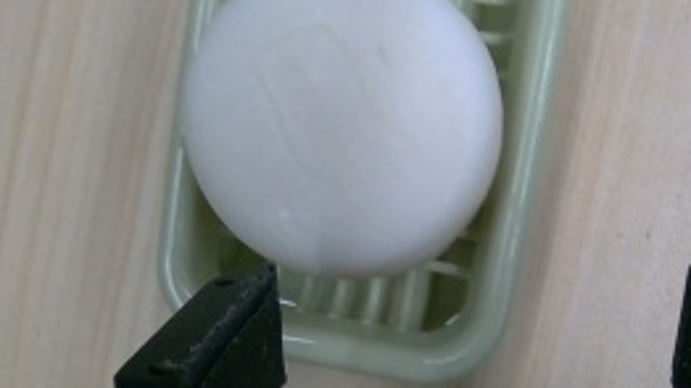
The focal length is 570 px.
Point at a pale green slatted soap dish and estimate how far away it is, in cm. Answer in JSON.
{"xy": [439, 336], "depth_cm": 13.2}
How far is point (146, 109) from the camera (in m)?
0.17
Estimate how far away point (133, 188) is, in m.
0.17
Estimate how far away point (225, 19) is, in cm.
11.3
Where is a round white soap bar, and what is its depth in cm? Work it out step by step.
Position in the image: (341, 112)
Opposite edges: (183, 116), (499, 116)
Size in pixels = 499 − 183 = 316 px
Physical size ≈ 6.4 cm
Distance from the camera = focal length × physical size / size in pixels = 570 × 6.4 / 316 = 11.5 cm
